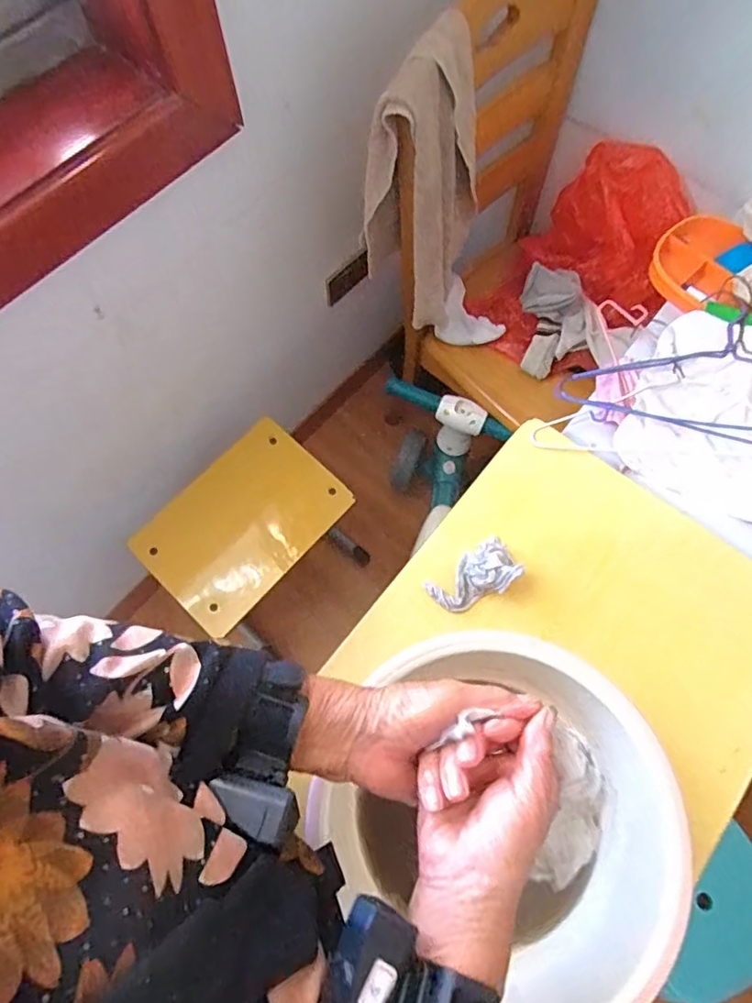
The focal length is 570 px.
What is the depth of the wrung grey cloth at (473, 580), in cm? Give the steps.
Opposite edges: (437, 605), (509, 551)
Physical size: about 9.7 cm
Size in the image = sqrt((509 - 437)^2 + (605 - 551)^2) = 90 px
Depth = focal length * physical size / size in the image = 570 * 9.7 / 90 = 61.4 cm
